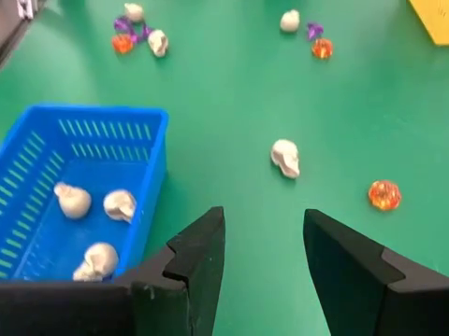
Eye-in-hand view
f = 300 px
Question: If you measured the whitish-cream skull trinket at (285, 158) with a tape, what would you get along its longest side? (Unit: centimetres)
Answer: About 3.3 cm

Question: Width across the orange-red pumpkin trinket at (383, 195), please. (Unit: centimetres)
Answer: About 2.5 cm

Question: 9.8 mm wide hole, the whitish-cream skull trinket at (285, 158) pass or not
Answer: Nope

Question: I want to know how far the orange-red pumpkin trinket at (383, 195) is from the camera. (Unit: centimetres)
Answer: About 24.5 cm

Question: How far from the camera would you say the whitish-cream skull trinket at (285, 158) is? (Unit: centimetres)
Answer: About 25.0 cm

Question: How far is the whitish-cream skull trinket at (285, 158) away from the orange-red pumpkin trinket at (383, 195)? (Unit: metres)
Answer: About 0.085 m

